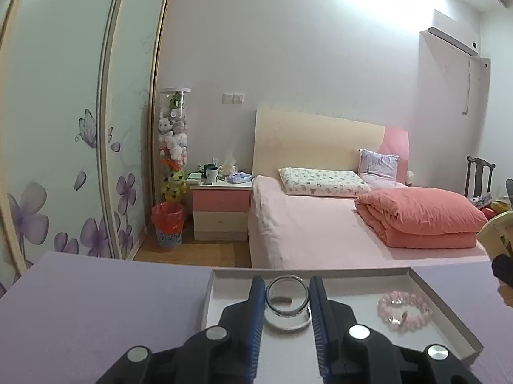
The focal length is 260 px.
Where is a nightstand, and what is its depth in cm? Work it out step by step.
Pixel: (221, 206)
Endpoints: (220, 240), (221, 180)
Size in the image = sqrt((221 - 220)^2 + (240 - 180)^2) = 60 px
Physical size ≈ 47.3 cm
Depth = focal length * physical size / size in the image = 260 * 47.3 / 60 = 205.0 cm
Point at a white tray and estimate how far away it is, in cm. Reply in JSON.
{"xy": [287, 378], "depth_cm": 23.8}
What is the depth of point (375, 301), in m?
0.374
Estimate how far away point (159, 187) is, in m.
2.047
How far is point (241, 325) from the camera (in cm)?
8.3
